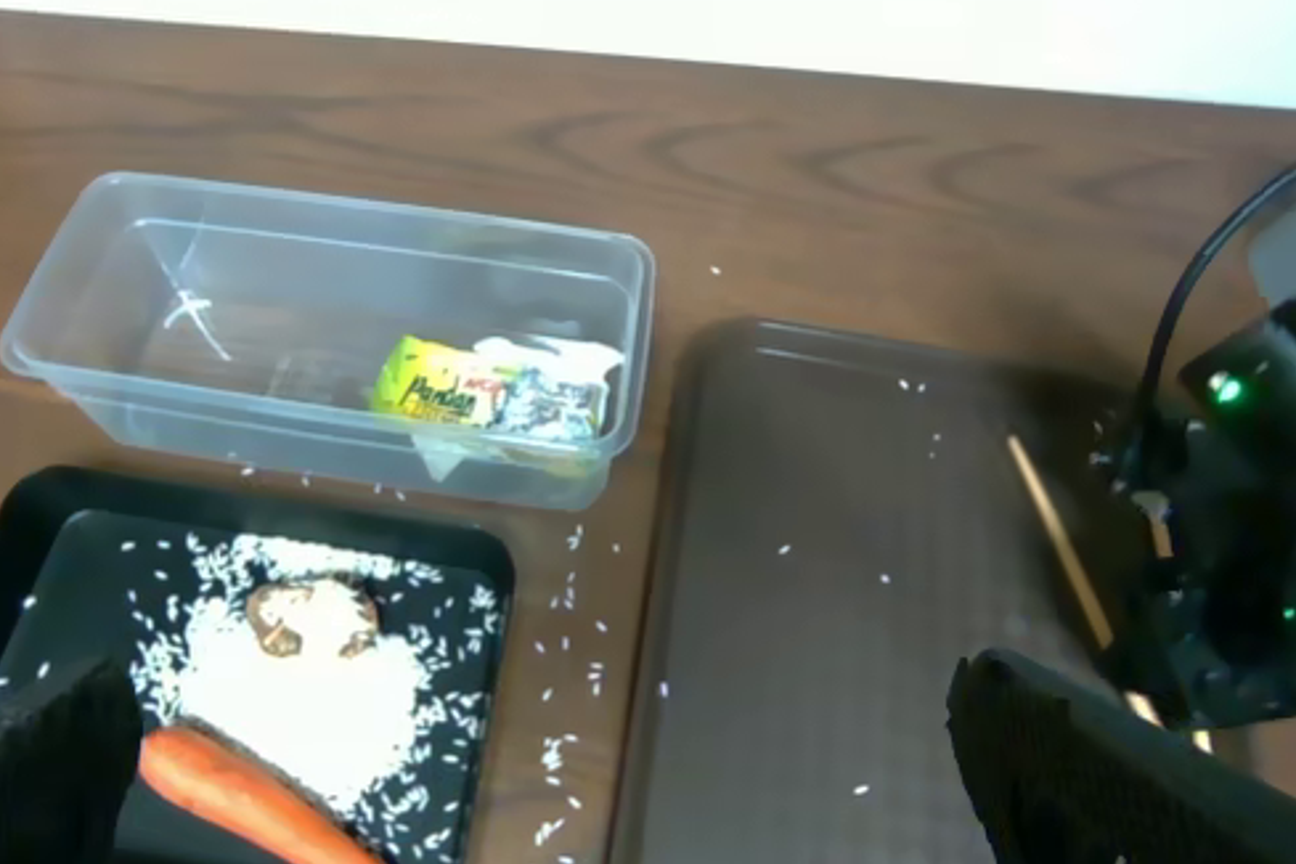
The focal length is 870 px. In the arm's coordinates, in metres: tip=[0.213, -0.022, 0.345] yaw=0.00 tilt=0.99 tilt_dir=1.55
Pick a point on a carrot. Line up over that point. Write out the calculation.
Carrot: pixel (200, 775)
Where the gripper would land: (521, 849)
Offset right in the picture ≈ -0.148 m
Offset up in the picture ≈ 0.027 m
Picture right, in the arm's axes = (cos(yaw), sin(yaw)) = (cos(0.00), sin(0.00)) = (1.000, 0.000)
Picture up, in the arm's axes = (-sin(yaw), cos(yaw)) = (0.000, 1.000)
Move = offset right × picture right + offset up × picture up = -0.148 × (1.000, 0.000) + 0.027 × (0.000, 1.000) = (-0.148, 0.027) m
Goal = tip + move = (0.213, -0.022) + (-0.148, 0.027) = (0.065, 0.005) m
Length of the move = √((-0.148)² + 0.027²) = 0.150 m
Lined up before the move (within 0.02 m)? 0.150 ≥ 0.02, so no
